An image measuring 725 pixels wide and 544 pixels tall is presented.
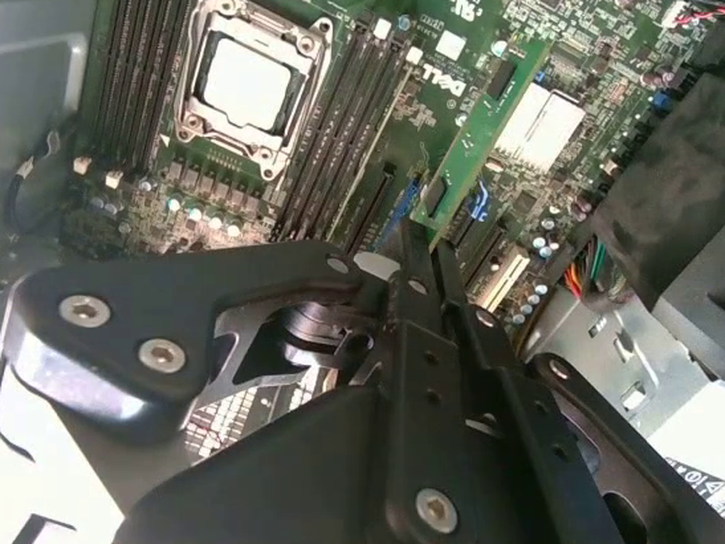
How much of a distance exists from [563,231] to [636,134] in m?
0.07

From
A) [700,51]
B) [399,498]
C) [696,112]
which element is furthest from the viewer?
[700,51]

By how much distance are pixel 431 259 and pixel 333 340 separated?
43mm

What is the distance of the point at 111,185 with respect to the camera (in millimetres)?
333

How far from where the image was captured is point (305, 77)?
0.30 m

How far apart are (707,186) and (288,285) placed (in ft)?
0.69

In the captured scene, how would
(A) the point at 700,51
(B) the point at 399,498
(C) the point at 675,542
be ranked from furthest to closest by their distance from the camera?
(A) the point at 700,51
(C) the point at 675,542
(B) the point at 399,498

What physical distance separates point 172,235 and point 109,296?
30.3cm

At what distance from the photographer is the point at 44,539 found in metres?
1.44

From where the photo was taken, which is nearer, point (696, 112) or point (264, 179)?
point (696, 112)

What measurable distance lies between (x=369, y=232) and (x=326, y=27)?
0.13m

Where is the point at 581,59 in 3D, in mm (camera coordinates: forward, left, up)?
(287, -122, 118)

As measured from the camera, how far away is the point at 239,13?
288 millimetres

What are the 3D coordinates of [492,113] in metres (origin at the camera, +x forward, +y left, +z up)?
(0.166, -0.041, 0.050)

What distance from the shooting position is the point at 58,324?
71mm

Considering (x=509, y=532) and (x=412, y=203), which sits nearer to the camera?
(x=509, y=532)

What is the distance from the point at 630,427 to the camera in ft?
0.36

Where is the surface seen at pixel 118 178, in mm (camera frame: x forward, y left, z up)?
(331, 151, 58)

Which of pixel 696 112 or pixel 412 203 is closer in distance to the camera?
pixel 696 112

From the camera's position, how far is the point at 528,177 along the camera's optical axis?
324 millimetres

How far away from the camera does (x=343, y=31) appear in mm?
292

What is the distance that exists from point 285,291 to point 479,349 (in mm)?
45

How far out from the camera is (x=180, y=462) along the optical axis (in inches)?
2.89
